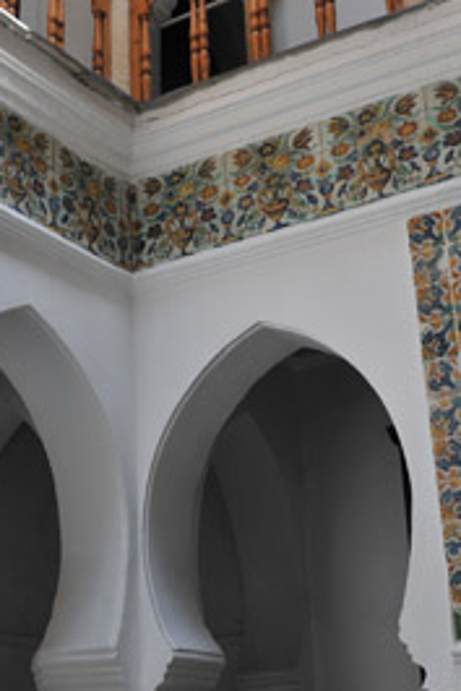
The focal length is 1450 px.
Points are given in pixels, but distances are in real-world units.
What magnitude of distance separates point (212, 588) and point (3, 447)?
159 centimetres

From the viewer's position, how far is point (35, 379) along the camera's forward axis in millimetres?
5935

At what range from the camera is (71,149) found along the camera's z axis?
238 inches

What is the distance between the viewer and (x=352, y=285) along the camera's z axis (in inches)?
227

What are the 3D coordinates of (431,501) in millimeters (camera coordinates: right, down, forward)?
(733, 569, 5346)

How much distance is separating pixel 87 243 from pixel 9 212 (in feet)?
1.81

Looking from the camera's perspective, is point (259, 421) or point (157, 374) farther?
point (259, 421)

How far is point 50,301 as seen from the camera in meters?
5.76

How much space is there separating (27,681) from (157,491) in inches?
101

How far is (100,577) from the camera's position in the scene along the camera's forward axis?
231 inches

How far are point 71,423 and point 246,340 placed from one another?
801 millimetres

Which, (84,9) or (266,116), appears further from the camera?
(84,9)

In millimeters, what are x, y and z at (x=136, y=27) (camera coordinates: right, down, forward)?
(-434, -1472, 6626)

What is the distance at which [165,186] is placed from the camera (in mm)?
6314

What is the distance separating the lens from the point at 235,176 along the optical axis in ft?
20.1

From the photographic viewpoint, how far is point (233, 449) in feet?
26.9

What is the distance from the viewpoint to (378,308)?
5.68m

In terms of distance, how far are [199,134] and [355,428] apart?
2.61 meters

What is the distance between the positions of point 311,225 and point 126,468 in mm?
1253

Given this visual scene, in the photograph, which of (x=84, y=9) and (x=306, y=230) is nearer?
(x=306, y=230)

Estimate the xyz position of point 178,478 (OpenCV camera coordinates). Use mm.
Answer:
(-220, 557, 6113)
